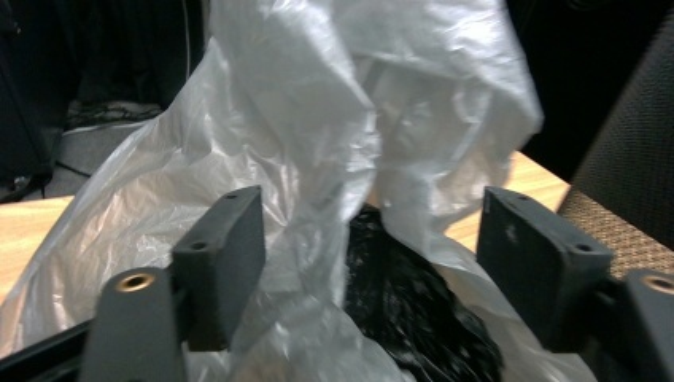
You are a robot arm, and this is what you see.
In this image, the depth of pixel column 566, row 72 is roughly 1.26 m.
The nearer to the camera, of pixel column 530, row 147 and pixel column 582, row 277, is pixel column 582, row 277.
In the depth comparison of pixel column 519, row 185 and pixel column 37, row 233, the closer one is pixel column 37, row 233.
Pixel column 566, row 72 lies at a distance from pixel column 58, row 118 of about 1.98 m.
